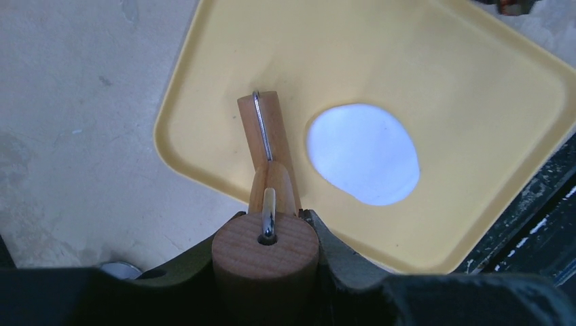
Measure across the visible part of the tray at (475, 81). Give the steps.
Physical span ≈ 32.2 cm
Edge pixels: (190, 27), (528, 180)
Apparent span = √((528 − 190)² + (180 − 27)²) = 371 px
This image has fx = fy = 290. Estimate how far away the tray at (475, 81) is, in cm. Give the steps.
Depth = focal length × physical span / apparent span = 290 × 32.2 / 371 = 25.2 cm
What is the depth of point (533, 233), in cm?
28.3
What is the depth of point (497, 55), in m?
0.232
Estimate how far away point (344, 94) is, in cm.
24.1
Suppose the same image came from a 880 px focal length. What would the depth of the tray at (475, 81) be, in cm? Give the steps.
Depth = focal length × physical span / apparent span = 880 × 32.2 / 371 = 76.4 cm
